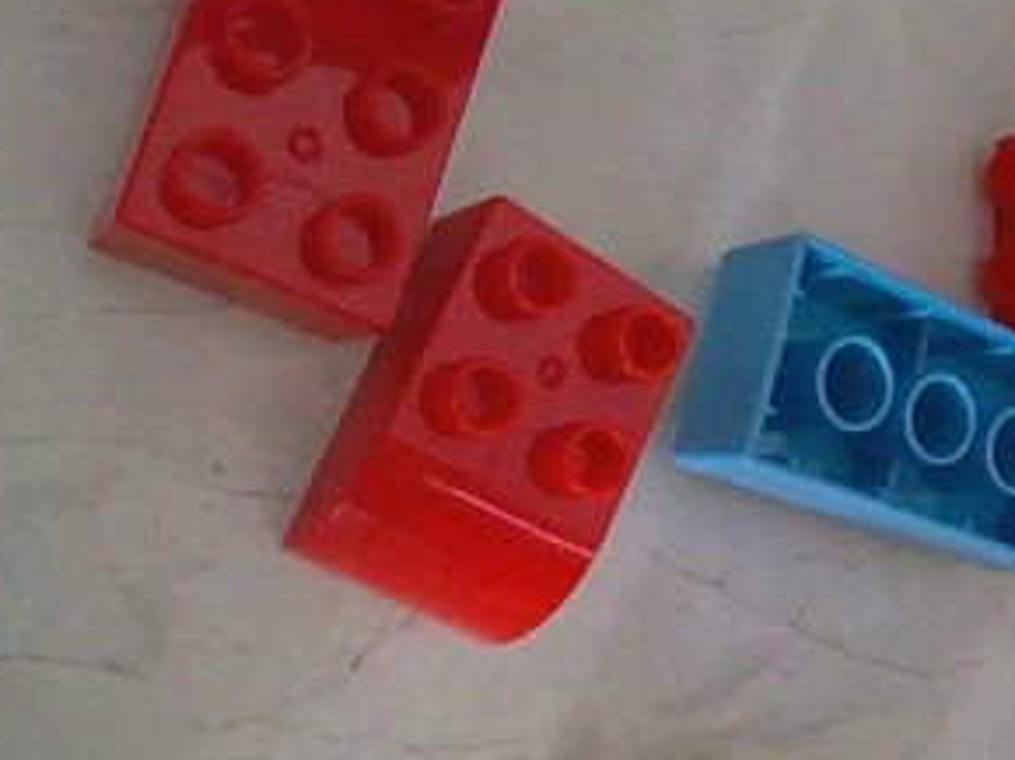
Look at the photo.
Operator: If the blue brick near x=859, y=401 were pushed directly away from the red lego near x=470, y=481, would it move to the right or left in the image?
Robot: right
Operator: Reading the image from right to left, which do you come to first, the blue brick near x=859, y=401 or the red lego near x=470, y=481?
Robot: the blue brick
